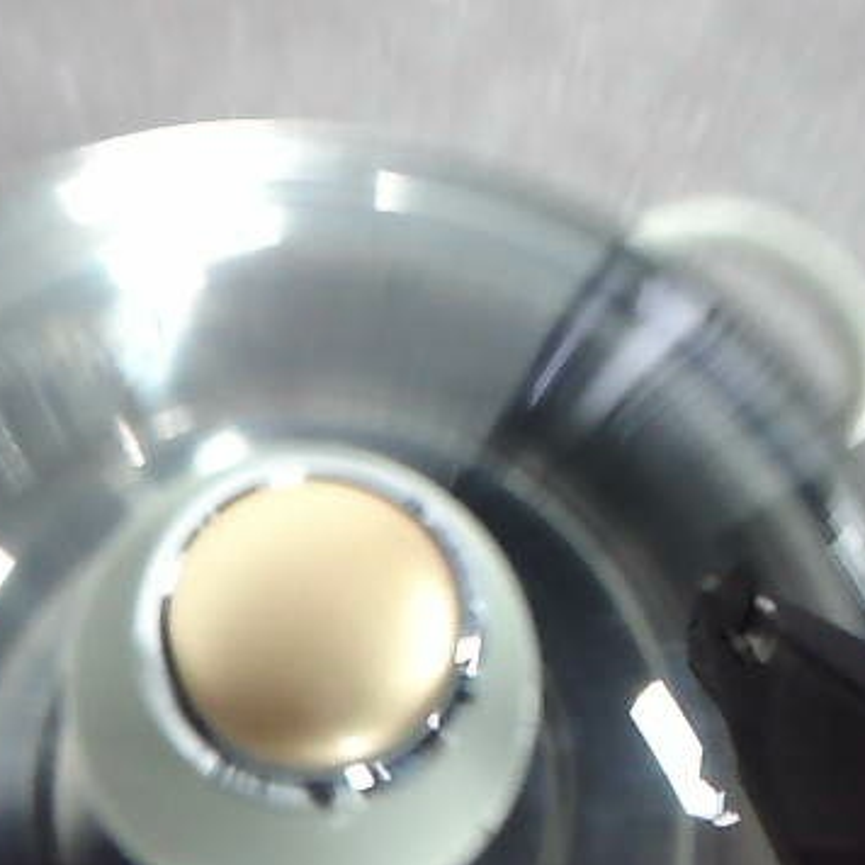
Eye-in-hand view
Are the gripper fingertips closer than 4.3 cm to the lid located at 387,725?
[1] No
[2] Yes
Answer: [2] Yes
